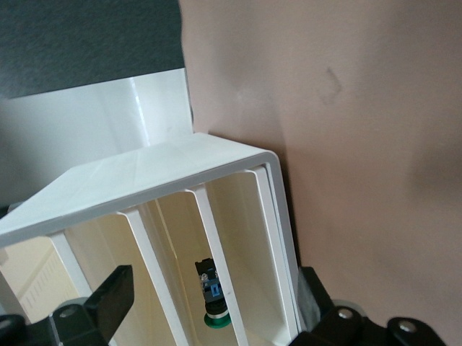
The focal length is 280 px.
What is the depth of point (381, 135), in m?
0.166
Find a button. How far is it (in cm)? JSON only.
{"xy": [212, 303], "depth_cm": 33.8}
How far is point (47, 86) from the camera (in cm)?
237.4
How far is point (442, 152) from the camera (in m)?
0.134
